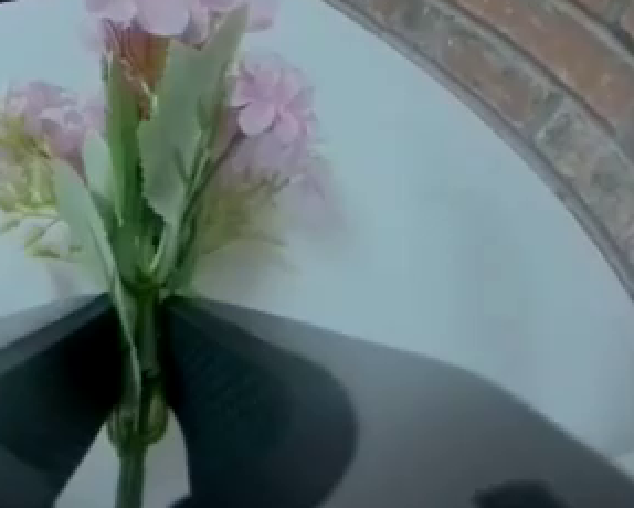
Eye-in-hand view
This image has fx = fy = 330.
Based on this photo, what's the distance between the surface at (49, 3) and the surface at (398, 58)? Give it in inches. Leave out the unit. 14.6
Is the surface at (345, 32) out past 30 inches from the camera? No.
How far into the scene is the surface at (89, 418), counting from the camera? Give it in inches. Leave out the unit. 3.4
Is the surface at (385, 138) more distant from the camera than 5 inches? Yes.
